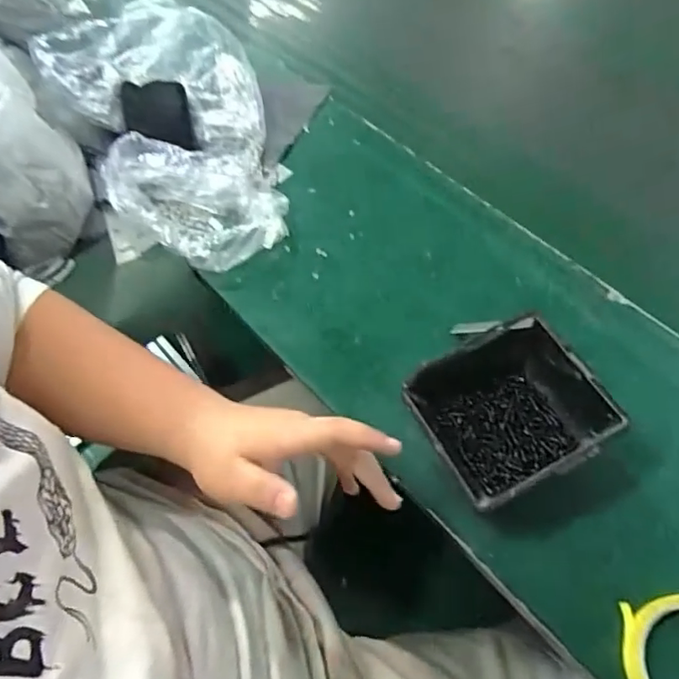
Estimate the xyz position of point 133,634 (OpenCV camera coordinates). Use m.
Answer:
(-0.110, 0.158, 0.300)

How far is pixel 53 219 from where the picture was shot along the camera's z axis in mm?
536

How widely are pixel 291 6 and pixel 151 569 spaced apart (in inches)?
41.80

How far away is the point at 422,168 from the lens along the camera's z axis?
64.4cm

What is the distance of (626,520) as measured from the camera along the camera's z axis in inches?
16.98

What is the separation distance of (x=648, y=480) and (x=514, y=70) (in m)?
1.292

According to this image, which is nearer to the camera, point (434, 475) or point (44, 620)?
point (44, 620)

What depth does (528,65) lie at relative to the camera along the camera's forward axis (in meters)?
1.439

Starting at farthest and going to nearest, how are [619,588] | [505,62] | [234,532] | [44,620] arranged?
[505,62], [234,532], [619,588], [44,620]

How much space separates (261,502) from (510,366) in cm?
25.1

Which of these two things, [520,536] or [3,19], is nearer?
[520,536]

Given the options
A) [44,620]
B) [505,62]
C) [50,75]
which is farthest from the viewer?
[505,62]

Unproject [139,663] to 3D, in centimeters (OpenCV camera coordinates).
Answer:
(-10.3, 16.6, 28.7)

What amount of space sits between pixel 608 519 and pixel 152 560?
1.118 ft

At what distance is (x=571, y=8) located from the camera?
1173 mm

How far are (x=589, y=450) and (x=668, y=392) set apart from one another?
15.4 centimetres

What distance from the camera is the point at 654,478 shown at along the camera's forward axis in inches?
17.66

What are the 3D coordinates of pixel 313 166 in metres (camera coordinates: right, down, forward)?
(-0.030, -0.204, 0.652)

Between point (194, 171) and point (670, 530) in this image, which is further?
point (194, 171)

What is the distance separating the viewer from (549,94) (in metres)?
1.352

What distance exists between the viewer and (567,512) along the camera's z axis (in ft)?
1.429

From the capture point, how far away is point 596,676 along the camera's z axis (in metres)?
0.380

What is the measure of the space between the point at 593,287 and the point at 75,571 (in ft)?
1.614
